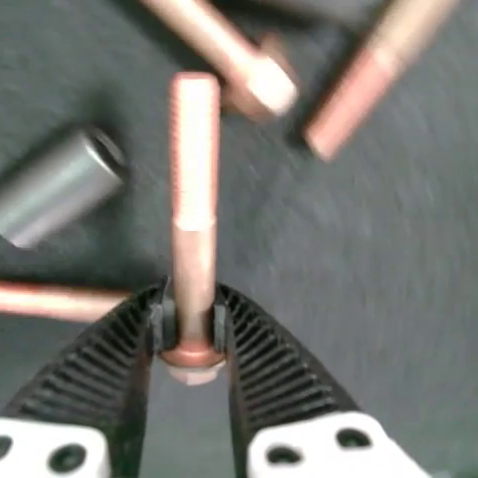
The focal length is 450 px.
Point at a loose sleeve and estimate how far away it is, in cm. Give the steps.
Location: (55, 187)
Endpoints: (35, 158), (77, 216)
Apparent span = √((77 - 35)² + (216 - 158)²) = 72 px
Physical span ≈ 1.8 cm
Depth = focal length · physical span / apparent span = 450 · 1.8 / 72 = 11.2 cm
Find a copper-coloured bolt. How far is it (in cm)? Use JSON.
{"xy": [194, 199], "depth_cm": 10.2}
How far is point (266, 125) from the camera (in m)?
0.121
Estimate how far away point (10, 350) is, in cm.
15.3
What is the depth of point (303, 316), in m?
0.156
